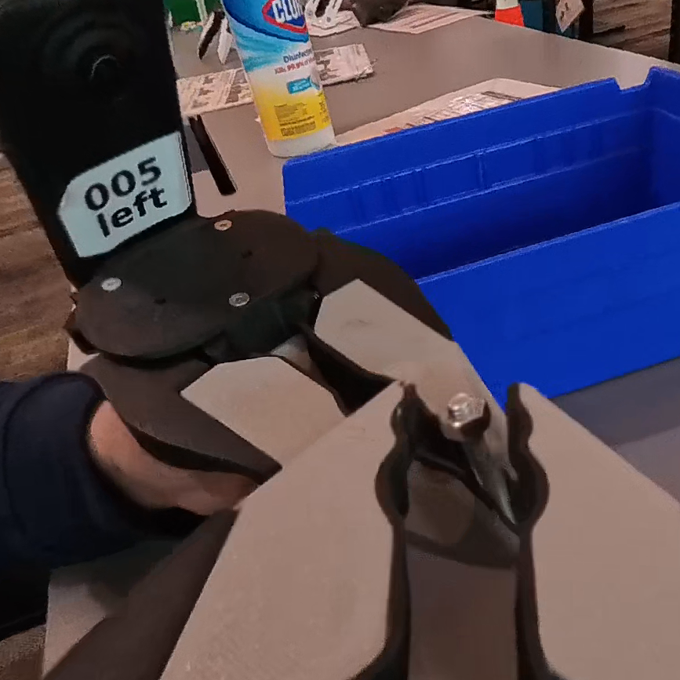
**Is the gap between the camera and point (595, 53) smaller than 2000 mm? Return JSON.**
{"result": true}

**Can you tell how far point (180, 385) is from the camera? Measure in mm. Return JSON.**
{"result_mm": 180}

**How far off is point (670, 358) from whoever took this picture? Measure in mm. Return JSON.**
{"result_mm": 343}

